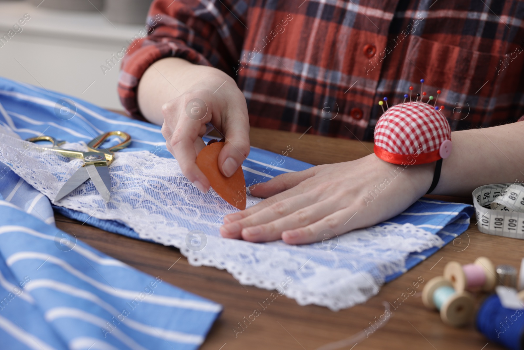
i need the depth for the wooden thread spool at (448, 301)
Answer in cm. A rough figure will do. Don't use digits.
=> Thirty-six centimetres
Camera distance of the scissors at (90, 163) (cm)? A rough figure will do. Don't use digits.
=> Fifty centimetres
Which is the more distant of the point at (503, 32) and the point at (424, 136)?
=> The point at (503, 32)
